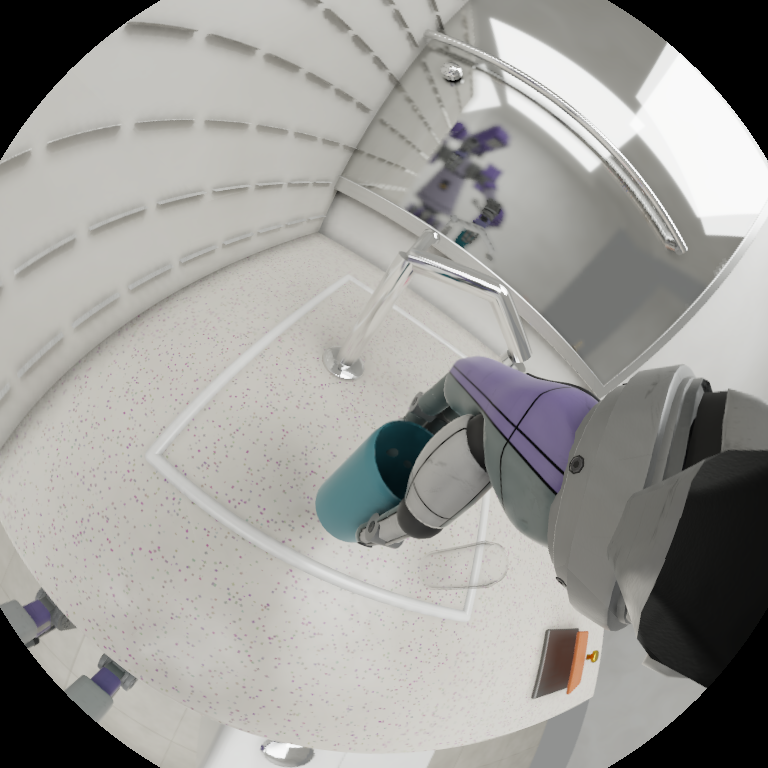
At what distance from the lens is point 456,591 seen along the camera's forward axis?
261 mm

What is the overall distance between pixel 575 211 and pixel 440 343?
0.46m

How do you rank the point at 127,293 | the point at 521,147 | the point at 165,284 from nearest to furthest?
1. the point at 127,293
2. the point at 165,284
3. the point at 521,147

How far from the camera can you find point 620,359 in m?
0.55

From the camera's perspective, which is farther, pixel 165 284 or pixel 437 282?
pixel 437 282

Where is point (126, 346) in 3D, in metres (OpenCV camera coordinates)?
(-0.329, -0.048, 0.227)

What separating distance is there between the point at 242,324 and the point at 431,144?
21.07 inches

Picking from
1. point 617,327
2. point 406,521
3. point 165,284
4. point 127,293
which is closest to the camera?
point 406,521

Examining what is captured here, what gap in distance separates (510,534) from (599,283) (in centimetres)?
59.2

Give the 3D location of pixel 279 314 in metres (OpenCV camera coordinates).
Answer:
(-0.167, -0.111, 0.395)

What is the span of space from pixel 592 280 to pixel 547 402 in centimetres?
66.4

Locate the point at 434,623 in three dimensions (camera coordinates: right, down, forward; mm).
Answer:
(60, 283, 223)

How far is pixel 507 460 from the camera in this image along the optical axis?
0.06 meters

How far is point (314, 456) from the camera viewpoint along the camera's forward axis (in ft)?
0.96

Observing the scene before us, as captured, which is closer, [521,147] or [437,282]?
[521,147]

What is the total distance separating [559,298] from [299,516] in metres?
0.69

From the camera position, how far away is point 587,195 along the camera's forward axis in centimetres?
35.9

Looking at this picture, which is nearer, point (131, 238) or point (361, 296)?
point (131, 238)

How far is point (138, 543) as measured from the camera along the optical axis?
0.453 ft

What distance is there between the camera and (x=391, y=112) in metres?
0.38

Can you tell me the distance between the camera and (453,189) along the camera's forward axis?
0.47m

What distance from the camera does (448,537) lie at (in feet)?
1.01

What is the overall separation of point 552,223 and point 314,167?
20.42 inches
